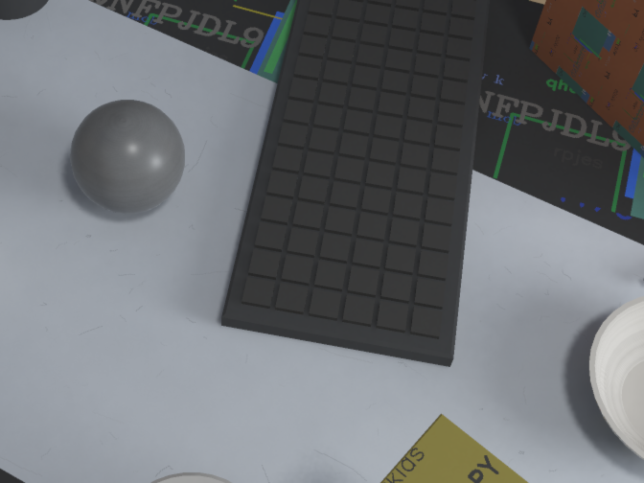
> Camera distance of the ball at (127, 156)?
0.583 m
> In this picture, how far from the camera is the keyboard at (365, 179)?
0.644 m
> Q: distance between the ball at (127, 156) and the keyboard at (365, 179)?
0.147 m
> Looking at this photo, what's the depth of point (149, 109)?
0.601 m
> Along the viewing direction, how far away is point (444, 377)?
0.592 m
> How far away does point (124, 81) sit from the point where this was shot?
0.690 m
